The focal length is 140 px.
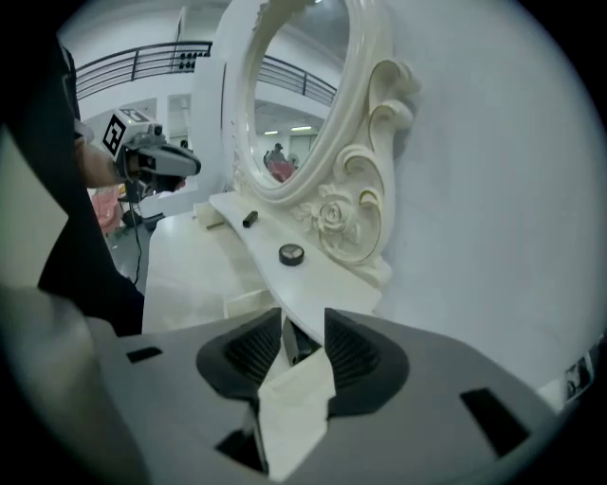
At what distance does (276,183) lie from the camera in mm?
405

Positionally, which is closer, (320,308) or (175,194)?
(320,308)

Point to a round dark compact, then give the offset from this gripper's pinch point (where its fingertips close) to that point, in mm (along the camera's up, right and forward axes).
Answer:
(291, 253), offset (29, -14, 161)

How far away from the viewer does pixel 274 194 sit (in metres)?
0.35

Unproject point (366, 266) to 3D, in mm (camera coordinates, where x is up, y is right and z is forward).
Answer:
(-44, 107, 227)

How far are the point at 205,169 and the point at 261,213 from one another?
98.6 centimetres

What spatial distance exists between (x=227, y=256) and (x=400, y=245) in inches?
16.88

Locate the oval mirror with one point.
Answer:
(285, 94)

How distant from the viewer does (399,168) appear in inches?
6.78

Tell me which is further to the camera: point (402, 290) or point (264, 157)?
point (264, 157)

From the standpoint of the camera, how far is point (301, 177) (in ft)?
0.87

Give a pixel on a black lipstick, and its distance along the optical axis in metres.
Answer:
[248,218], 0.368 metres

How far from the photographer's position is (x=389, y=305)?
0.24 metres

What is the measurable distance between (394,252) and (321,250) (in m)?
0.14

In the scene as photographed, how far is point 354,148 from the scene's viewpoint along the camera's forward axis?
0.576ft

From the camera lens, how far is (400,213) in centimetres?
19.2

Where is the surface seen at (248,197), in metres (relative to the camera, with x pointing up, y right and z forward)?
(0.172, -0.217, 0.536)

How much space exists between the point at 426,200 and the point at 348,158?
0.12 m

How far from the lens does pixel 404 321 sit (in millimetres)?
218

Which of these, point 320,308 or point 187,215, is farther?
point 187,215
